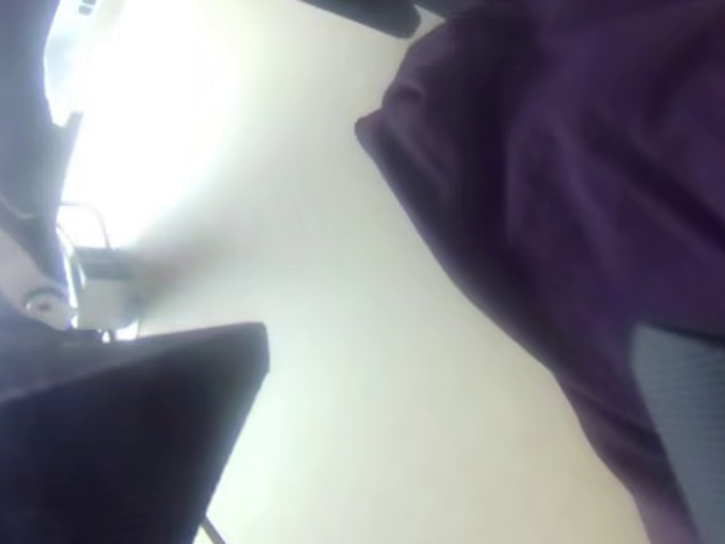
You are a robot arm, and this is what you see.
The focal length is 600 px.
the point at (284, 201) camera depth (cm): 40.5
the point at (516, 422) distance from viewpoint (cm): 28.0
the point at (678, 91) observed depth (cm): 16.8
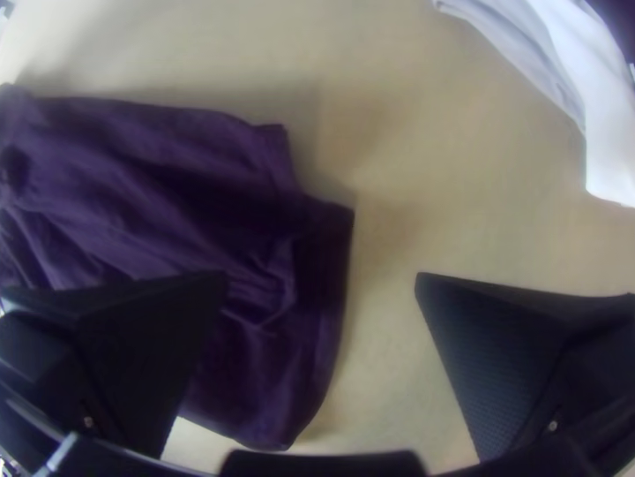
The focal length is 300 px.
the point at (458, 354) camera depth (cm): 8.0
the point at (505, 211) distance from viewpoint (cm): 19.3
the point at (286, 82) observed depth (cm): 20.4
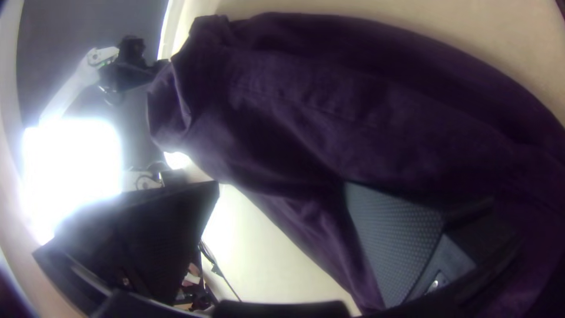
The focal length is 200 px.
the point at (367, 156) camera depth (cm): 8.2
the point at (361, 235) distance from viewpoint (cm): 7.9
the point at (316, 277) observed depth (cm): 14.7
